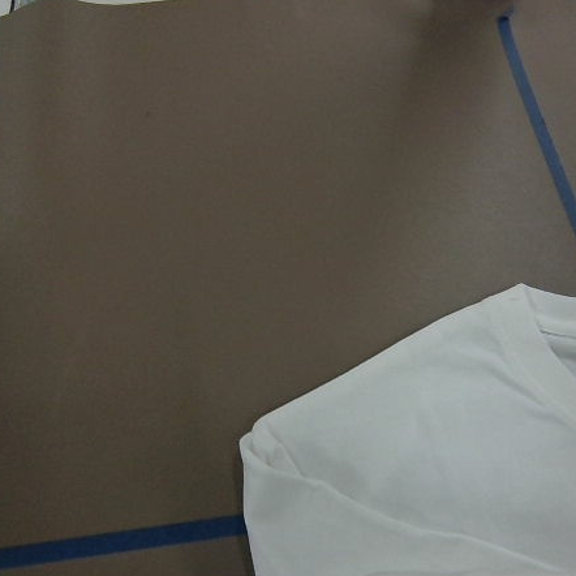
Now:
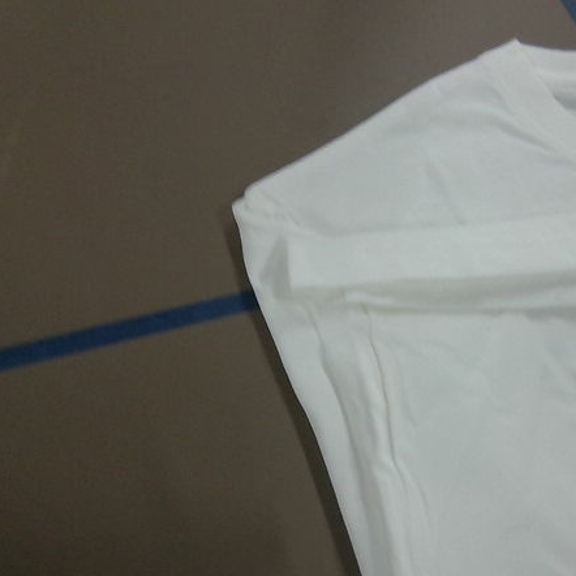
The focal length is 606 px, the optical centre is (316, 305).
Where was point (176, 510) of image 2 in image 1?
out of view
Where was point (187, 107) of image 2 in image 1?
[220, 331]
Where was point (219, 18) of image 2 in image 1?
[260, 246]
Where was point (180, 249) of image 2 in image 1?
[193, 468]
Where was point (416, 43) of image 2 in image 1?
[429, 278]
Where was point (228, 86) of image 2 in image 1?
[257, 312]
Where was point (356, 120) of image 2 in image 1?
[362, 354]
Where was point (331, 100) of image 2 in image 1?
[344, 331]
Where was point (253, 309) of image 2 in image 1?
[244, 532]
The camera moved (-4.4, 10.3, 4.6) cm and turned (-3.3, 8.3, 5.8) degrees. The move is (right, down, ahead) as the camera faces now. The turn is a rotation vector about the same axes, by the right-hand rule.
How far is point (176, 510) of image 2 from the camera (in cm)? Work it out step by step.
Match in image 1: out of view, so can't triangulate
Depth ≈ 23.5 cm
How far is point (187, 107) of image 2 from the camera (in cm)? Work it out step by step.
Match in image 1: (220, 331)
Lens distortion: small
Without the rotation = (220, 331) rotated by (3.3, -8.3, -5.8) degrees = (129, 311)
Disparity in y = 311 − 107 = 204 px
Pixels from centre = 311 − 305 = 6 px
Depth = (focal length × move down − pixels from centre × move ahead) ÷ disparity = (606 × 10.3 − 6 × 4.6) ÷ 204 = (6241.8 − 27.6) ÷ 204 = 6214.2 ÷ 204 = 30.5 cm
